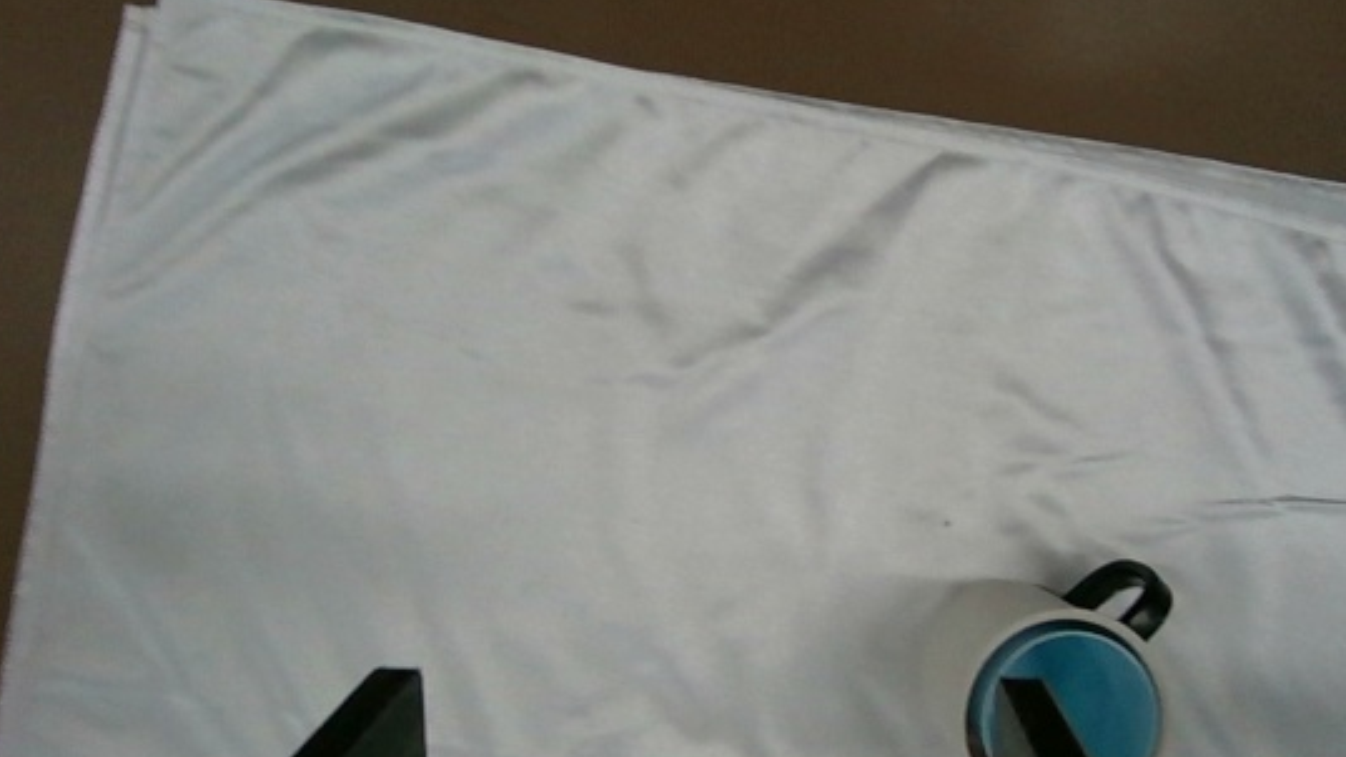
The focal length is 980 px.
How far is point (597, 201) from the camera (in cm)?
48.6
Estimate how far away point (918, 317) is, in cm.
49.6
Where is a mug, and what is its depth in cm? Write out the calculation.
Pixel: (1001, 630)
Edges: (926, 660), (1151, 677)
Size in the image = √((1151 - 926)² + (677 - 660)²) = 226 px
Real size ≈ 10.5 cm
Depth = focal length × real size / size in the image = 980 × 10.5 / 226 = 45.5 cm
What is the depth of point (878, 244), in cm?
49.6
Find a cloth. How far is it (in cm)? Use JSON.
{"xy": [600, 394], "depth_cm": 48.3}
